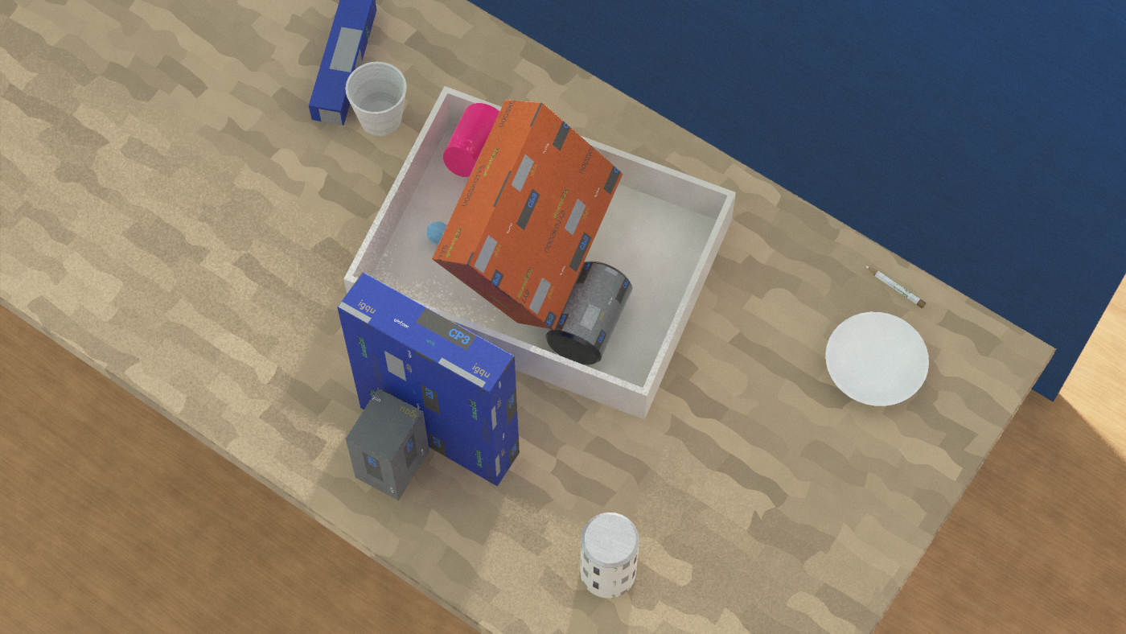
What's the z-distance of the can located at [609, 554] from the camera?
2.29 metres

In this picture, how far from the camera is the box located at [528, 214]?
2.41 metres

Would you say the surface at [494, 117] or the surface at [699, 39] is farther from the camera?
the surface at [699, 39]

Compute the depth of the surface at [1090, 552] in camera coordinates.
3.28 metres

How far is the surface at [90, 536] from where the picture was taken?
3.29 metres

